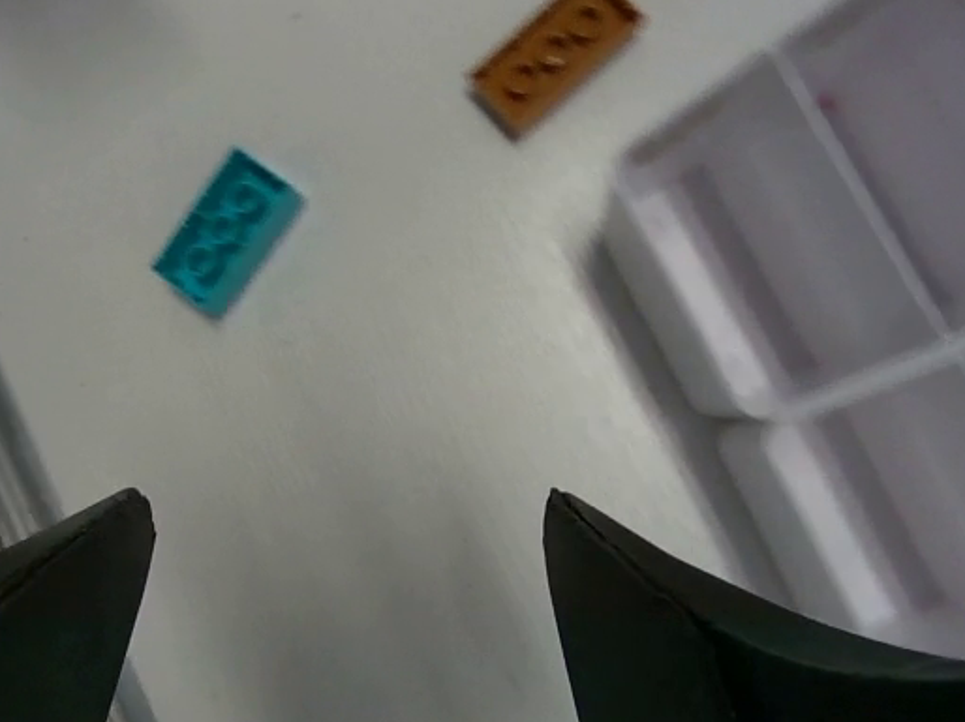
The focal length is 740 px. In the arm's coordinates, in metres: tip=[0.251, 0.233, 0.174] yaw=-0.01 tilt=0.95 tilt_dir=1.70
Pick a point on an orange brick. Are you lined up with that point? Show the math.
Orange brick: pixel (554, 51)
Where the gripper would land if lowered straight down: (437, 487)
Error right in the image ≈ 0.049 m
Error up in the image ≈ 0.176 m
Image right, in the arm's axes = (cos(yaw), sin(yaw)) = (cos(-0.01), sin(-0.01)) = (1.000, -0.010)
Image up, in the arm's axes = (-sin(yaw), cos(yaw)) = (0.010, 1.000)
Move = error right * image right + error up * image up = 0.049 * (1.000, -0.010) + 0.176 * (0.010, 1.000) = (0.051, 0.176) m
Target = tip + move = (0.251, 0.233) + (0.051, 0.176) = (0.302, 0.409) m
Distance to move = sqrt(0.051^2 + 0.176^2) = 0.183 m
Lined up (within 0.02 m)? 0.183 >= 0.02, so no
